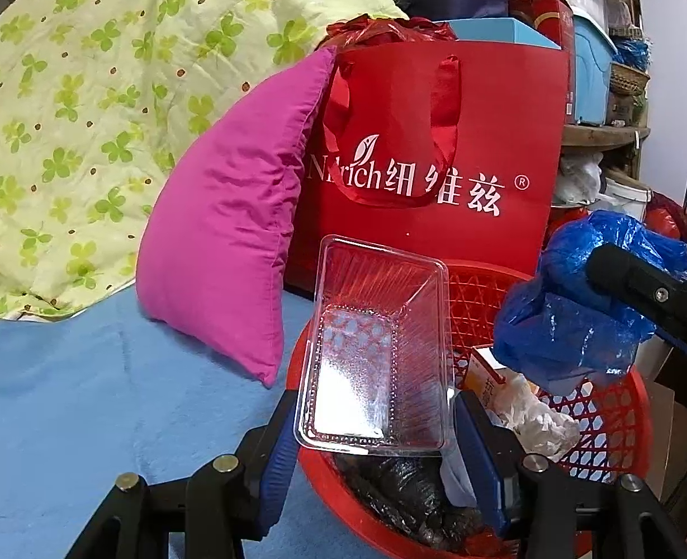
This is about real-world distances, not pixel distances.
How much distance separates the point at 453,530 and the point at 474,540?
0.043 feet

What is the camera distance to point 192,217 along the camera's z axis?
0.368 meters

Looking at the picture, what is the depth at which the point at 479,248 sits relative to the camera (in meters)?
0.312

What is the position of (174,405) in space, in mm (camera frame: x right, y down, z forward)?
(-198, 139, 340)

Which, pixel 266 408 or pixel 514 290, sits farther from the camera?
pixel 266 408

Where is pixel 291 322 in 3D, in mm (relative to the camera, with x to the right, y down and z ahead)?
(-71, 57, 461)

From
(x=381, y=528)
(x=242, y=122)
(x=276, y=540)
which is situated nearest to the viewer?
(x=381, y=528)

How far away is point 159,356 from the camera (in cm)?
41.8

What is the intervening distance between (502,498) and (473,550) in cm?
10.9

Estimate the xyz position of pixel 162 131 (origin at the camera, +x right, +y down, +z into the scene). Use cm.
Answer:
(-47.4, -38.8, 74.4)

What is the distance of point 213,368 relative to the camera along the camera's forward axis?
0.388 meters

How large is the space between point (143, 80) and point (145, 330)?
2.354ft

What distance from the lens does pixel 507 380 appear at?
222 millimetres

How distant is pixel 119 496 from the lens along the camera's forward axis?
0.057 m

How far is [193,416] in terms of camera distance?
328mm

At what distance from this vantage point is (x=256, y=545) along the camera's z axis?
0.683 feet

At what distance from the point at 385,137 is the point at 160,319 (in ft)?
1.343

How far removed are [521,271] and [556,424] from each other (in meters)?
0.156

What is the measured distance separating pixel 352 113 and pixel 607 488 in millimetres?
396

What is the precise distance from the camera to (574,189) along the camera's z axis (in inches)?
37.35

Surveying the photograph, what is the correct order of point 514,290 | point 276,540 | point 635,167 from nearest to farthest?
point 514,290 → point 276,540 → point 635,167

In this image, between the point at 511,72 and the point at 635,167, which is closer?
the point at 511,72

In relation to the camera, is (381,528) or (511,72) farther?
(511,72)
